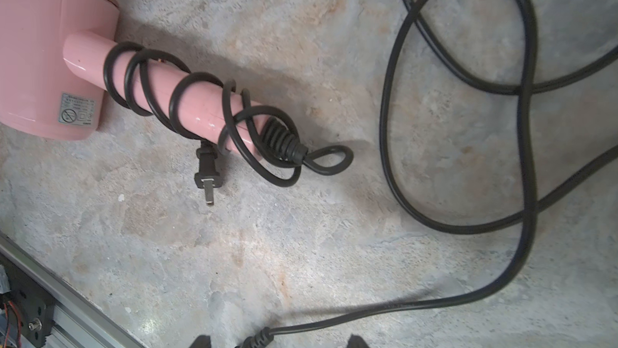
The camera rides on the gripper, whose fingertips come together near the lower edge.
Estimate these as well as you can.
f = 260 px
[request] Find the gripper displacement, left-right and up-down in the camera view, that aligns it with the pink handle at (87, 47).
[reply] Move 14.1cm to the left and 9.6cm up to align with the pink handle at (87, 47).
[request] How much approach distance remains between the fingertips and the pink handle at (87, 47)?
[reply] 15.2cm along the approach axis.
